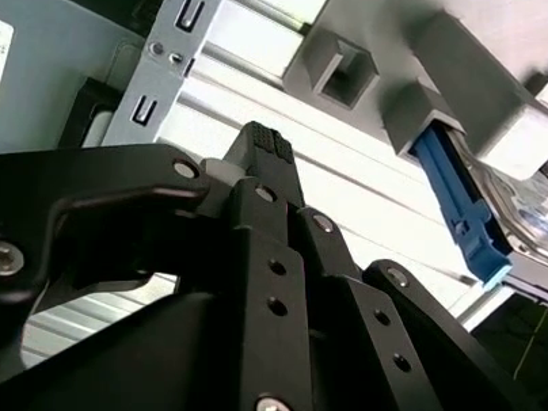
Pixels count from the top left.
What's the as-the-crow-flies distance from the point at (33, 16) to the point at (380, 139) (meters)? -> 0.261 m
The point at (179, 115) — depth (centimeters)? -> 37.2 cm
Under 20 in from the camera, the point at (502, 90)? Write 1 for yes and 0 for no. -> 1
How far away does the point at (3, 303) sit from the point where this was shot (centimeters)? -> 6.5 cm
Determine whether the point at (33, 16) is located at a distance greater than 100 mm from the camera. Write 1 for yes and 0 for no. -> 1
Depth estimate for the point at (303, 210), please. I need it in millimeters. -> 128 mm
